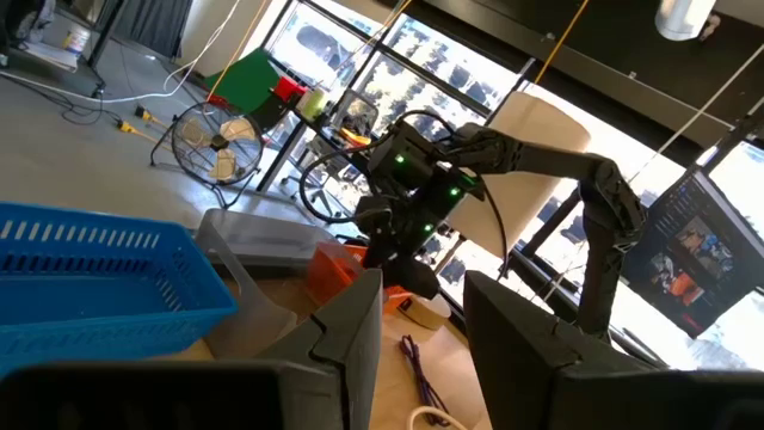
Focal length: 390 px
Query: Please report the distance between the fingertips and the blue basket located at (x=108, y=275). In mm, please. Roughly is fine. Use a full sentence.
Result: Measured at the fingertips, my distance to the blue basket located at (x=108, y=275) is 325 mm.
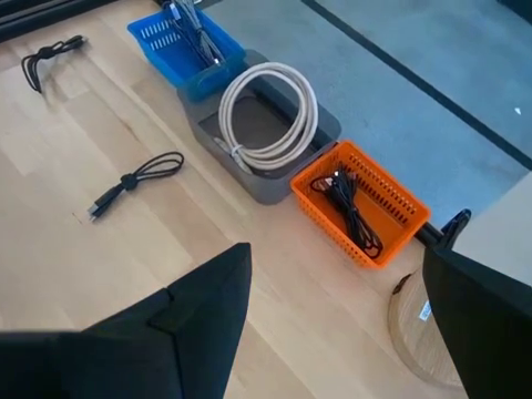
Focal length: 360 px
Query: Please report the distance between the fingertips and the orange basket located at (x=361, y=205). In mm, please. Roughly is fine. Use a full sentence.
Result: Measured at the fingertips, my distance to the orange basket located at (x=361, y=205) is 405 mm.
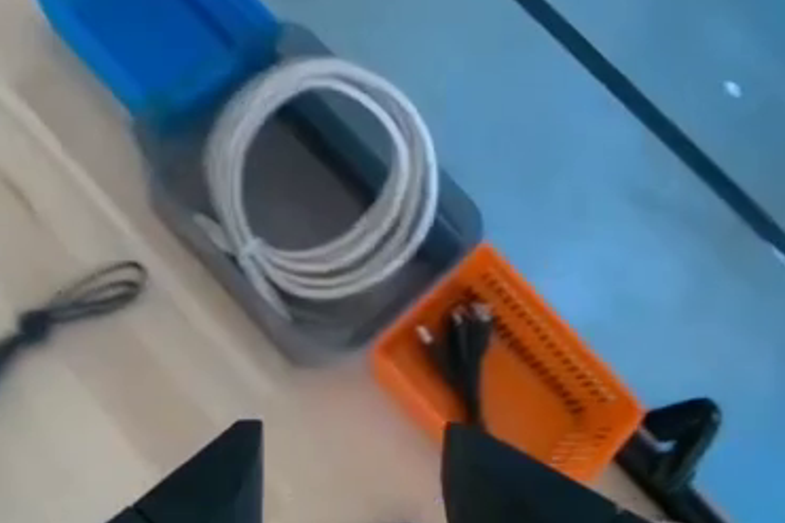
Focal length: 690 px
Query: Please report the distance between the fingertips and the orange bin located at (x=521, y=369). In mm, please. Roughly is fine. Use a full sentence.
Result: Measured at the fingertips, my distance to the orange bin located at (x=521, y=369) is 405 mm.
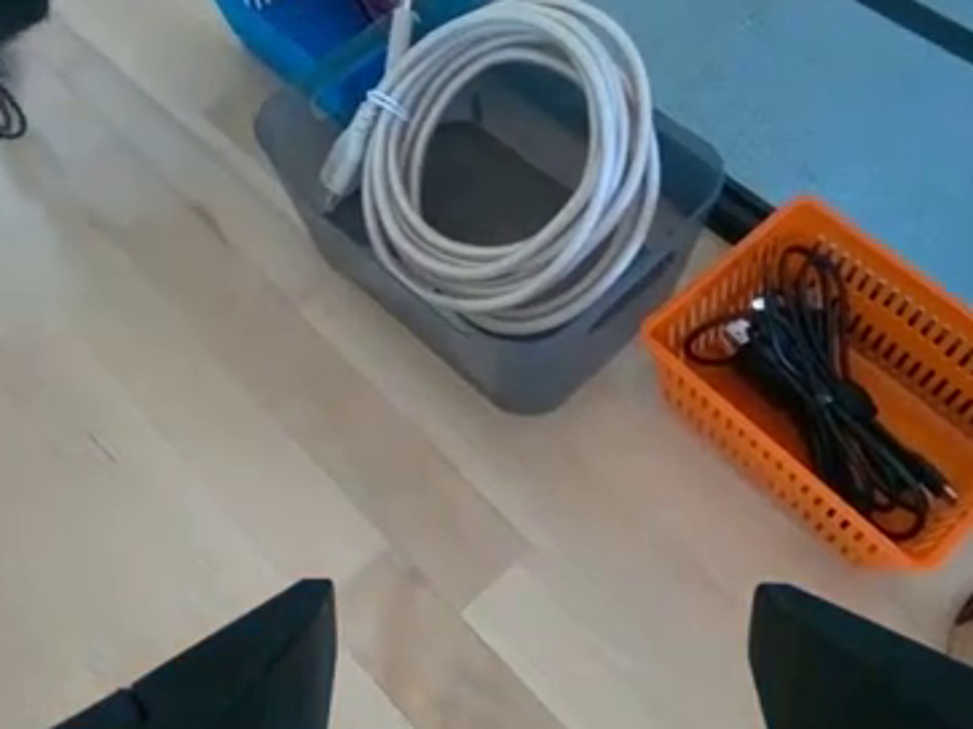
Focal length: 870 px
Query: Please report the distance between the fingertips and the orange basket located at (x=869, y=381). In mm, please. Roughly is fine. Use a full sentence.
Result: Measured at the fingertips, my distance to the orange basket located at (x=869, y=381) is 370 mm.
